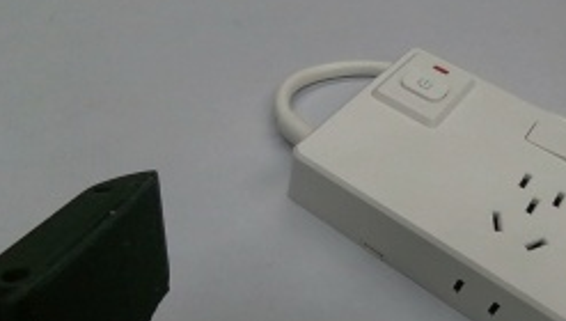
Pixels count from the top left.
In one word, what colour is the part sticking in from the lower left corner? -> Black
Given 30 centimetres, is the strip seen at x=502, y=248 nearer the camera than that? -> Yes.
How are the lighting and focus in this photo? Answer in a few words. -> Dim lighting, slightly soft focus
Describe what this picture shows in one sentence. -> A white power strip with a switch and several socket holes lies on a plain grey surface, with a dark gripper part at the lower left.
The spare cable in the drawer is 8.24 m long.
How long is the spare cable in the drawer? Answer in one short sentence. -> The spare cable is 8.24 m long.
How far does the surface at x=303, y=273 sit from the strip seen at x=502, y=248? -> 7 centimetres.
